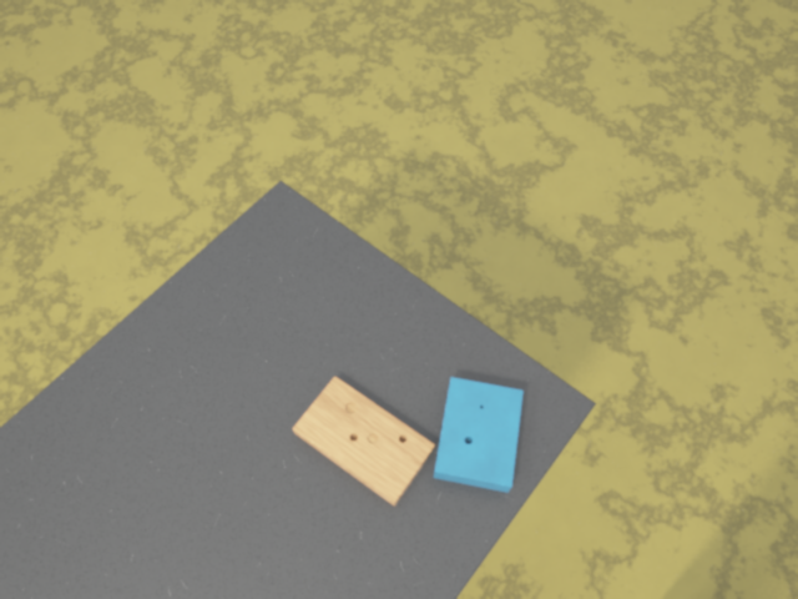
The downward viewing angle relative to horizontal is 62 deg.
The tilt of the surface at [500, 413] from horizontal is 0 deg.
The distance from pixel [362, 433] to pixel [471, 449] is 122 mm.
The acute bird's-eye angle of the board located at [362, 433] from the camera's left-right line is 35 deg.
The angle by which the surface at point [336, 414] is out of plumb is 90 deg.
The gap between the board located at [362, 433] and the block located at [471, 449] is 4 mm.
